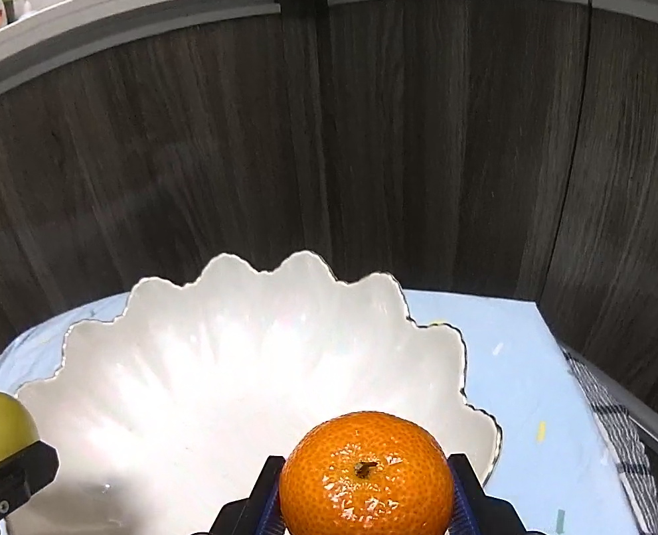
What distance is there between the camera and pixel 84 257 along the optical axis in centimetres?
47.2

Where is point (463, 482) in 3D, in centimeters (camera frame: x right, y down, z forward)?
(3.4, 5.3, 8.9)

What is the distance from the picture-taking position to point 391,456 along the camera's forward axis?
0.284 feet

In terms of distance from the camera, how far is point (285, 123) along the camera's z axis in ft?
1.837

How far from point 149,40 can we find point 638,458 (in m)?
0.619

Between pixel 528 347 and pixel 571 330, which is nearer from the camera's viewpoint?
pixel 528 347

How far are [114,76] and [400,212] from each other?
1.293 feet

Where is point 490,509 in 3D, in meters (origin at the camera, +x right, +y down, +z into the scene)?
(0.036, 0.054, 0.076)

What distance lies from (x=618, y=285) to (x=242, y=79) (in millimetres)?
485

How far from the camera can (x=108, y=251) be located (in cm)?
49.0

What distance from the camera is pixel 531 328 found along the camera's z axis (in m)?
0.300

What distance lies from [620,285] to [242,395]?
0.308 metres

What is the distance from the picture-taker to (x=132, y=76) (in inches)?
16.38

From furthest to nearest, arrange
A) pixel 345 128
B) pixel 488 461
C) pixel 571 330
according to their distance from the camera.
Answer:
pixel 345 128
pixel 571 330
pixel 488 461

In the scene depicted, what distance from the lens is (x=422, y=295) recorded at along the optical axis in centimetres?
35.6

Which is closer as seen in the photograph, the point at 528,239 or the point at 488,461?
the point at 488,461

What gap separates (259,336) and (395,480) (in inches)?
8.59

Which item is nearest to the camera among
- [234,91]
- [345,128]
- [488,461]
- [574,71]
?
[488,461]

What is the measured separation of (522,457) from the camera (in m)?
0.209

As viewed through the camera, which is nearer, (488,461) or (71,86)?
(488,461)

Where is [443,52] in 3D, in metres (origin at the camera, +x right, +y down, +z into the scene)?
(0.103, -0.217, 0.353)

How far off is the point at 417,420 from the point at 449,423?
29 mm

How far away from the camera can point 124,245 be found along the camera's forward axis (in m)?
0.501
